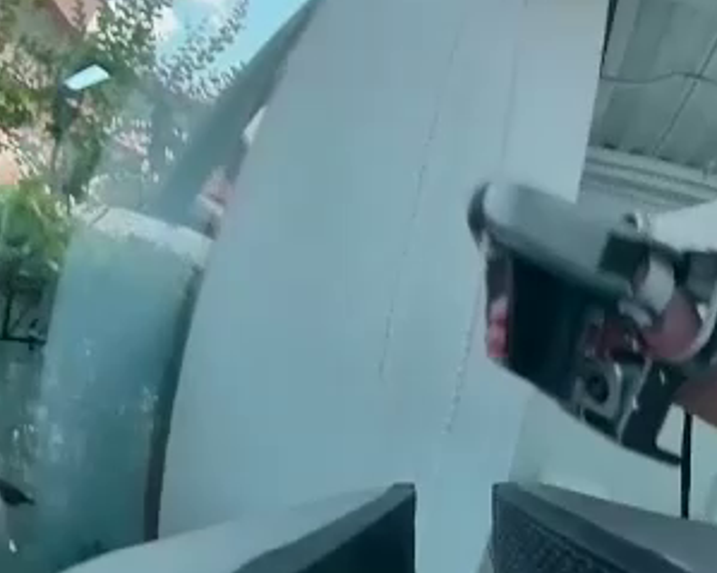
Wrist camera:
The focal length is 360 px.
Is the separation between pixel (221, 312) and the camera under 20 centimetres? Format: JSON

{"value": false}

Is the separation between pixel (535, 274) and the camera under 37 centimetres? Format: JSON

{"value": true}

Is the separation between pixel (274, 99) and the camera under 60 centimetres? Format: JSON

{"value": true}

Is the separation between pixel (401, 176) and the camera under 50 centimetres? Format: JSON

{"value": true}

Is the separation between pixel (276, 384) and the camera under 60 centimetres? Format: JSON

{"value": true}

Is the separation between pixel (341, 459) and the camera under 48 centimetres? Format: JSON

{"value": true}

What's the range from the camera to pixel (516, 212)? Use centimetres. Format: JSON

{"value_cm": 13.9}

